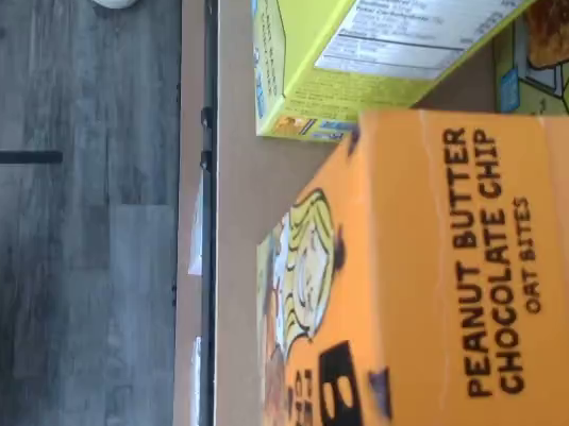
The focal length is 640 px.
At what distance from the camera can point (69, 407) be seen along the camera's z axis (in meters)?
0.90

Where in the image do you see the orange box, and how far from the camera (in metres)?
(451, 296), 0.109 metres

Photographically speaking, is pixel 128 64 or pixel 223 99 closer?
pixel 223 99

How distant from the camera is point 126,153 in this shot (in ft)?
3.28

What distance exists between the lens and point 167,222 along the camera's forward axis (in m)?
0.99

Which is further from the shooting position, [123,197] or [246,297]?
[123,197]

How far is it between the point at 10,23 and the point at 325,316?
103.3 centimetres

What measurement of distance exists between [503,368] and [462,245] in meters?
0.02

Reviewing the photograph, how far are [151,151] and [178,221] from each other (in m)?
0.12

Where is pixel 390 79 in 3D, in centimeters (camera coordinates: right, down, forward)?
(3.5, -4.4, 21.1)

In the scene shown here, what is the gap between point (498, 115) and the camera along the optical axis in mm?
118

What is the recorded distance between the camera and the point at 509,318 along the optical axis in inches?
4.32

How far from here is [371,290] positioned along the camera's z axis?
0.355ft

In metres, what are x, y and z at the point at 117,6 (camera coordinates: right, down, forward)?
(-0.265, -0.327, 1.032)

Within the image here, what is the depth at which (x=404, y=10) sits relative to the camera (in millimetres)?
170

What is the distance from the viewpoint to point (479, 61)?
0.973 feet

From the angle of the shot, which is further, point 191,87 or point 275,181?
point 191,87

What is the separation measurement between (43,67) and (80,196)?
0.21m
